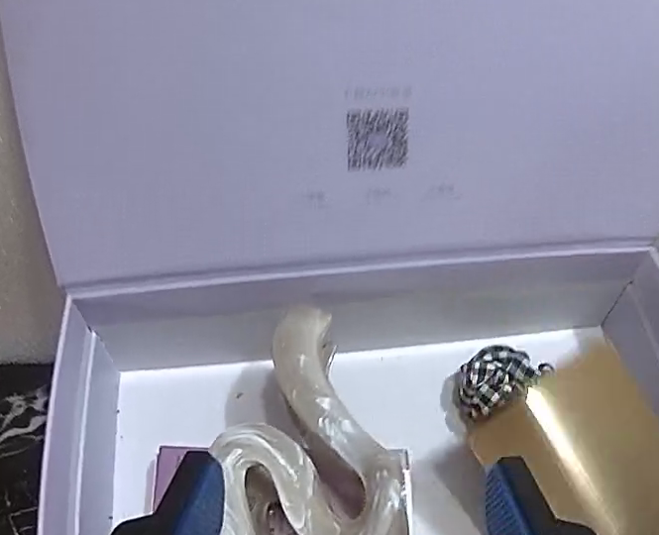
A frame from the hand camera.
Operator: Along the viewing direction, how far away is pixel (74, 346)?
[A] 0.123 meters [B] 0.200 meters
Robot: B
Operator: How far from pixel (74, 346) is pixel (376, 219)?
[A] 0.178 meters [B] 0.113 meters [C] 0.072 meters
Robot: B
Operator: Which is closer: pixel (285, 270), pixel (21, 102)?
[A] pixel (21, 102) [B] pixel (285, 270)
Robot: A
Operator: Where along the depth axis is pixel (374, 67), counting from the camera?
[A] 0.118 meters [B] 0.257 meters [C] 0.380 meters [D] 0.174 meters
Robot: D
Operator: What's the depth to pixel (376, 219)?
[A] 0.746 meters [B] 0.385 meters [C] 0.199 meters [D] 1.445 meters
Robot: C
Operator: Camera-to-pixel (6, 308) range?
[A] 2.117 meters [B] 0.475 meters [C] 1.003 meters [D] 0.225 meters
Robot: D
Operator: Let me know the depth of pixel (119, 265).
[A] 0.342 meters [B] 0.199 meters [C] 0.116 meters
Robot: B
